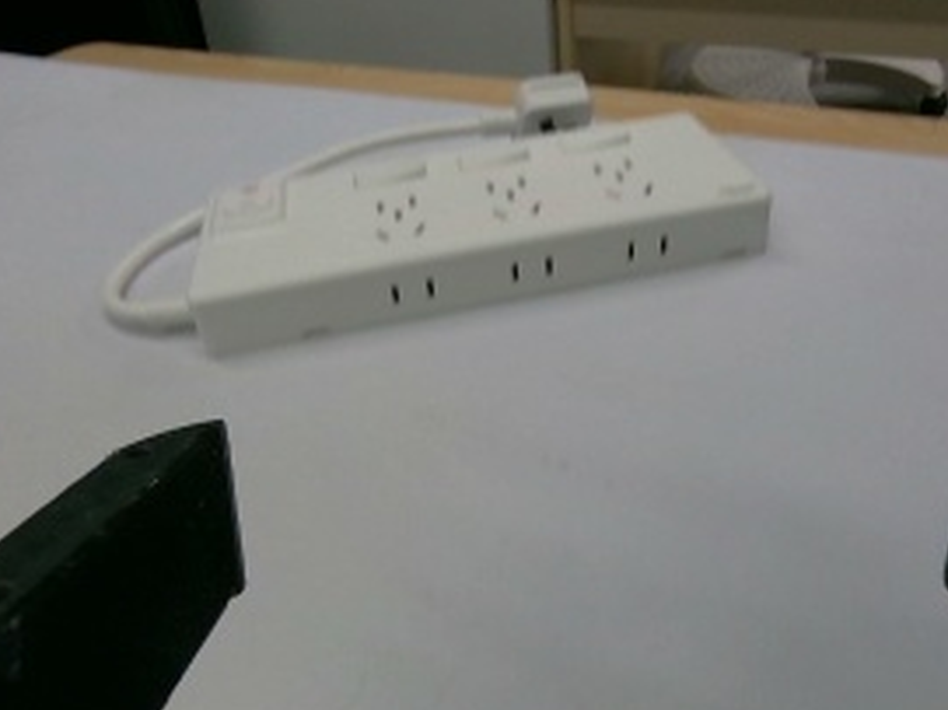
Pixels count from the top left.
[request] Would a block dropped immediately to the image-left of the power strip crowd the space between the power strip and the plug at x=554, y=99?
1) yes
2) no
[reply] 2)
[request] If this photo were flipped top-to-bottom, would the plug be to the right or left of the power strip?
1) left
2) right
[reply] 2)
